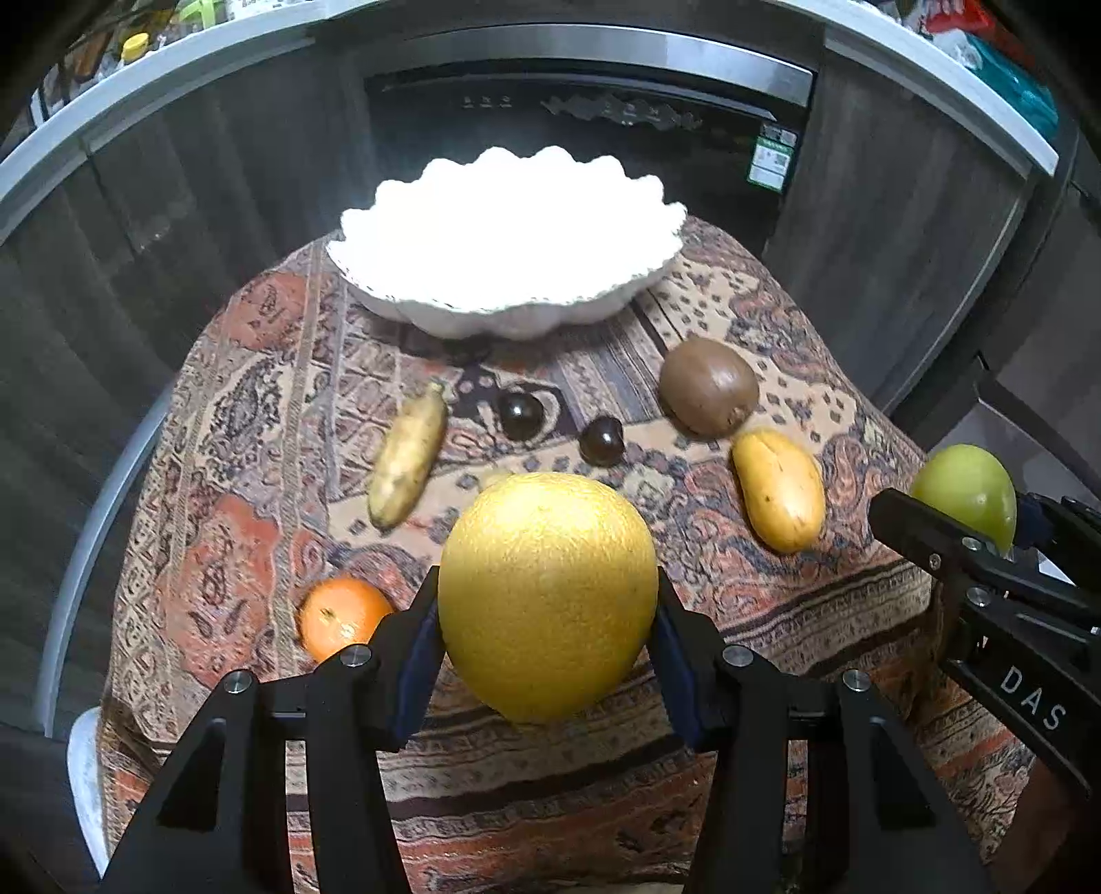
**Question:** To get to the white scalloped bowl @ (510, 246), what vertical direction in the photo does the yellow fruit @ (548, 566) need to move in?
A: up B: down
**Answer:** A: up

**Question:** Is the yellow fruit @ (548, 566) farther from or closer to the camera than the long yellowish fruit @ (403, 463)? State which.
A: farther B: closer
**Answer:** B: closer

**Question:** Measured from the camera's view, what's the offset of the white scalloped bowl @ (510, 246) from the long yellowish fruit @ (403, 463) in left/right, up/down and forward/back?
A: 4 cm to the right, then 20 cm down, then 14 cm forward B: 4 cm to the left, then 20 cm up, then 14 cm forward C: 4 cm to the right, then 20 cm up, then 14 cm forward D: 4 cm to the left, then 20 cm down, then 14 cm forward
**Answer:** C: 4 cm to the right, then 20 cm up, then 14 cm forward

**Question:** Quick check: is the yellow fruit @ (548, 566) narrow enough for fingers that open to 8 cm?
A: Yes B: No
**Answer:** A: Yes

